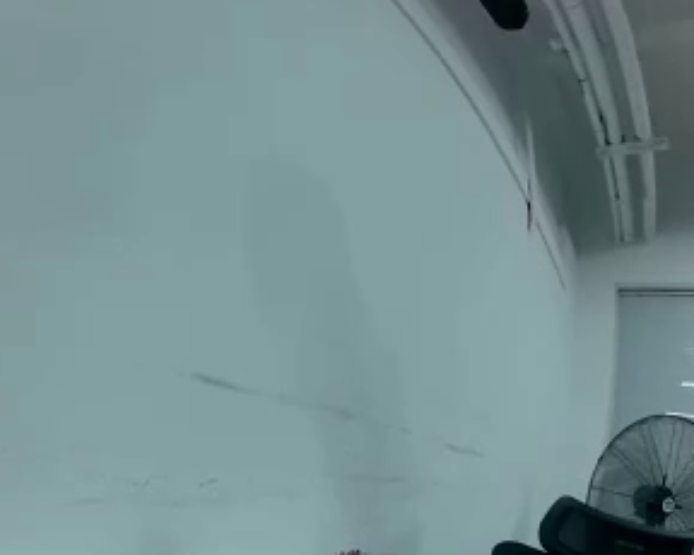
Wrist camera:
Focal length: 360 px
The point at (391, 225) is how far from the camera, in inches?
Roughly 30.1 in.

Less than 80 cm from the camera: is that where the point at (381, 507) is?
Yes

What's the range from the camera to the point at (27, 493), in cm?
It's about 21.8 cm away.

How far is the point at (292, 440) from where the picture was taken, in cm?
About 49.5 cm.

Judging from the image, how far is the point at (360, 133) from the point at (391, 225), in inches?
~7.3 in

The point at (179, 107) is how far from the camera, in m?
Approximately 0.438 m.

